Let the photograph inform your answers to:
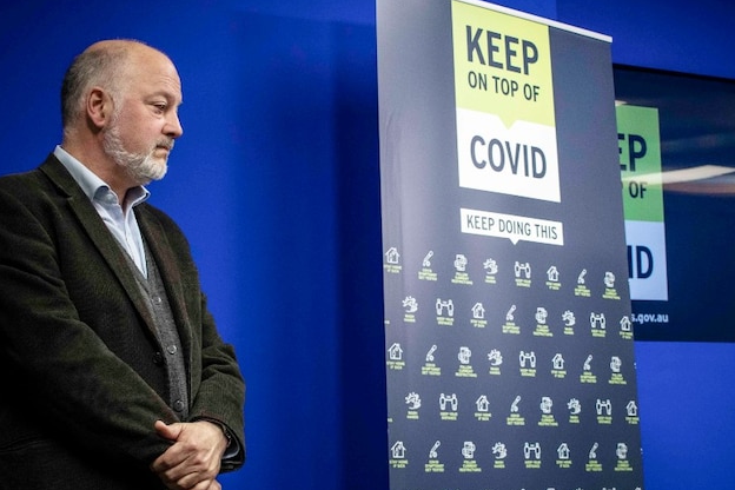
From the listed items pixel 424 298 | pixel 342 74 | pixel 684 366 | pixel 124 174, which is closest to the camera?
pixel 124 174

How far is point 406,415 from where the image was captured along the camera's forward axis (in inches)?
123

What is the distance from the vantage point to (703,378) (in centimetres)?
457

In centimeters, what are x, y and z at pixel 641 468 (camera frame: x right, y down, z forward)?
(101, 82, 361)

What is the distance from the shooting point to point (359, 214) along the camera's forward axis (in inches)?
148

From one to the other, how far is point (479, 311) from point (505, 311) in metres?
0.11

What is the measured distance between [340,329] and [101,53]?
5.49 feet

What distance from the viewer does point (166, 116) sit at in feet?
7.42

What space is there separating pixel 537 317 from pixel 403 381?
629 millimetres

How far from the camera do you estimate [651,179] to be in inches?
185

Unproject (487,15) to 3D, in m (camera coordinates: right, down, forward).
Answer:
(0.44, -0.84, 3.62)

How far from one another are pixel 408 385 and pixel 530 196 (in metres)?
0.90

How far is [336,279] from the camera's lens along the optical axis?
369 cm

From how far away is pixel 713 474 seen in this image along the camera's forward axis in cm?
449

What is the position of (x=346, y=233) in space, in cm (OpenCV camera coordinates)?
(-8, -4, 373)

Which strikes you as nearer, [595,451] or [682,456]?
[595,451]

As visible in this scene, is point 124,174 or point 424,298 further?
point 424,298

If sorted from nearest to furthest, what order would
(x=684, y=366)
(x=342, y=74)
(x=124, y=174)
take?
1. (x=124, y=174)
2. (x=342, y=74)
3. (x=684, y=366)

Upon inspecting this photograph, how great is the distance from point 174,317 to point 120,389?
0.33m

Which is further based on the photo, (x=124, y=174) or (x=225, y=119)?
(x=225, y=119)

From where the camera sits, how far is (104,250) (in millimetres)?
1982

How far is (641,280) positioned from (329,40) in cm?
186

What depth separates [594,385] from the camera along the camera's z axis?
3.56 metres
